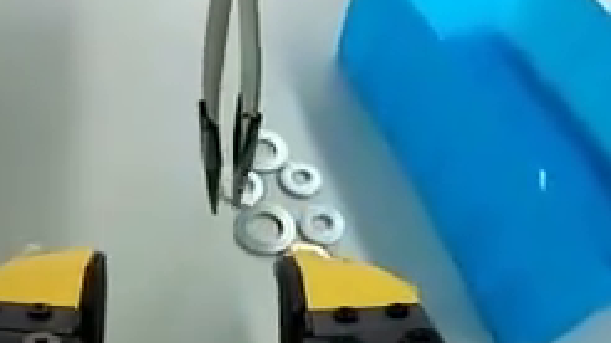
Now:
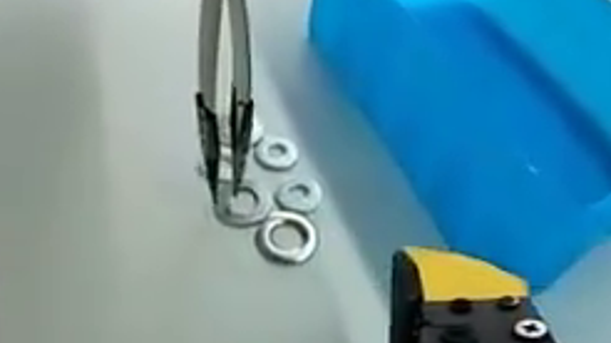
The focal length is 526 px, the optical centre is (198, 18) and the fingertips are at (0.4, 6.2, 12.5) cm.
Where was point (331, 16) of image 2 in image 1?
[363, 38]
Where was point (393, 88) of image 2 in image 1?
[422, 120]
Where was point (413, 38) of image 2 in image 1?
[444, 67]
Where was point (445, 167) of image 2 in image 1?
[471, 209]
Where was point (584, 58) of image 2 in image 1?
out of view
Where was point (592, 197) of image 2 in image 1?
out of view
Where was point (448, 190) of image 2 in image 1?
[473, 233]
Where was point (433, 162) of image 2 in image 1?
[459, 203]
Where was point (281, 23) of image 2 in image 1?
[309, 41]
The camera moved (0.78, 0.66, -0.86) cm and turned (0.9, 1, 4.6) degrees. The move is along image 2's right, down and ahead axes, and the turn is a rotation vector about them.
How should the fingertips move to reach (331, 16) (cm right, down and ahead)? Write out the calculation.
Same point in image 1: (363, 38)
Lens distortion: too large to triangulate
Depth ~ 21.3 cm
Right of the camera = (x - centre x) * depth / focal length = (331 - 198) * 21.3 / 526 = 5.4 cm
Down from the camera = (y - centre y) * depth / focal length = (16 - 18) * 21.3 / 526 = -0.1 cm
Offset = (right, down, depth) - fingertips = (5.4, -0.1, 21.3) - (0.4, 6.2, 12.5) = (5.0, -6.3, 8.8) cm
Would closing now pinch that exact spot? no
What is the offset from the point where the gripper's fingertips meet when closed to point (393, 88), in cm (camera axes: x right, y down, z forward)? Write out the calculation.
Same point in image 1: (422, 120)
Lens distortion: too large to triangulate
Depth ~ 17.3 cm
Right of the camera ~ 6.8 cm
Down from the camera ~ 2.4 cm
Offset = (right, down, depth) - fingertips = (6.8, 2.4, 17.3) - (0.4, 6.2, 12.5) = (6.4, -3.8, 4.8) cm
Would closing now pinch that exact spot? no
